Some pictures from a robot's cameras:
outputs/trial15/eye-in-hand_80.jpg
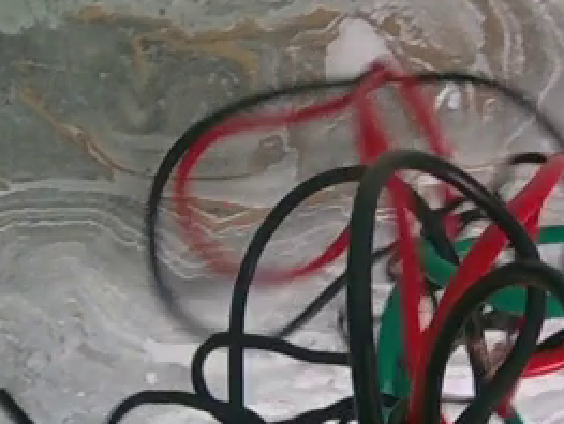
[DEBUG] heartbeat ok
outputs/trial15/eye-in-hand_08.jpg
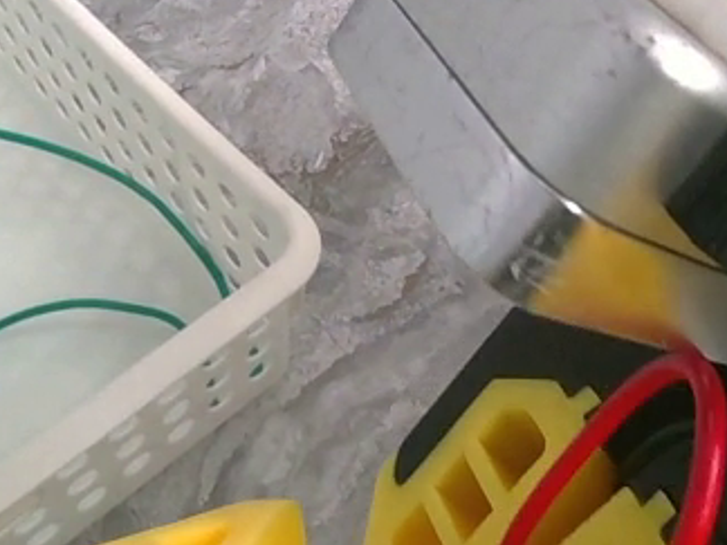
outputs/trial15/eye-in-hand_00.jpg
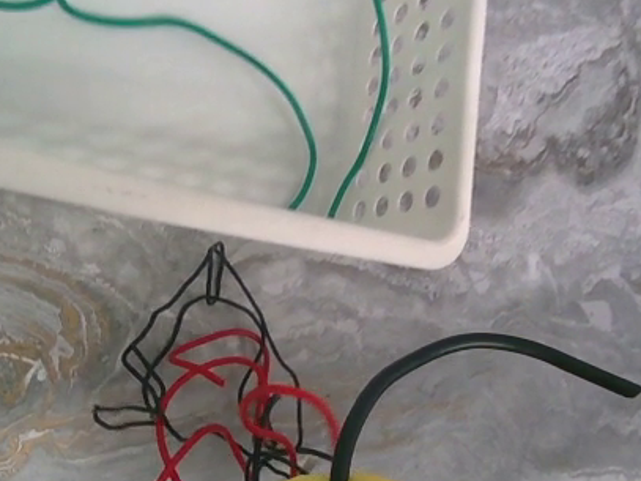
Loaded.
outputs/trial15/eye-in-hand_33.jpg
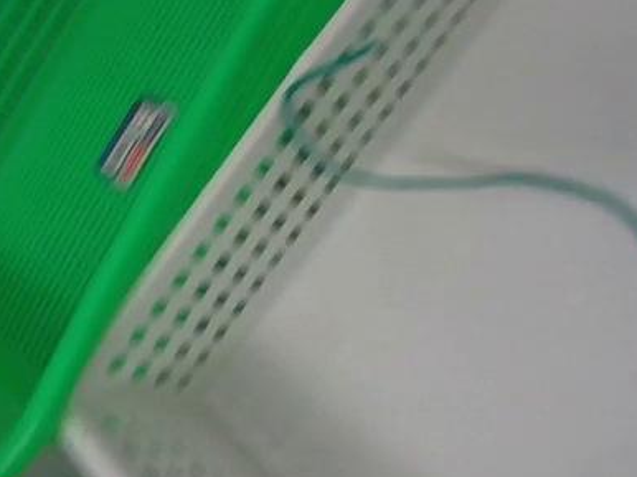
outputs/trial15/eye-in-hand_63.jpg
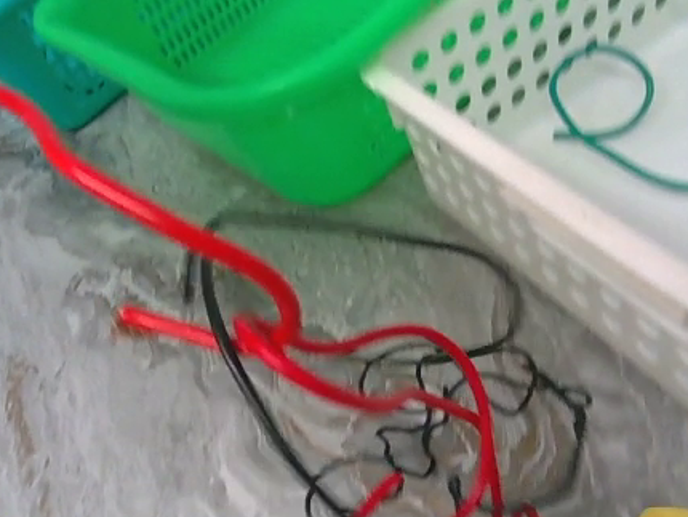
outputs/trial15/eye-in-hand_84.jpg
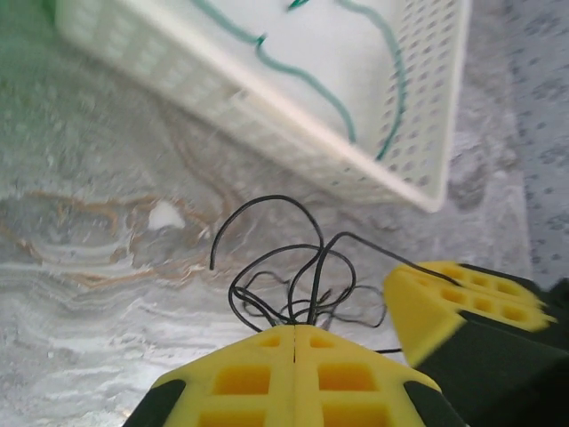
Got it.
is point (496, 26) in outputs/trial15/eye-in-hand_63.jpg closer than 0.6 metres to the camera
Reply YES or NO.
YES
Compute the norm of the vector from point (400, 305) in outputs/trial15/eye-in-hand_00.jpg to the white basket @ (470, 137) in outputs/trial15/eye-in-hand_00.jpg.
0.11 metres
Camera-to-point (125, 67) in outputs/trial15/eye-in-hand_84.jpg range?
0.19 metres
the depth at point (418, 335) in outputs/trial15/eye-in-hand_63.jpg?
0.26 metres
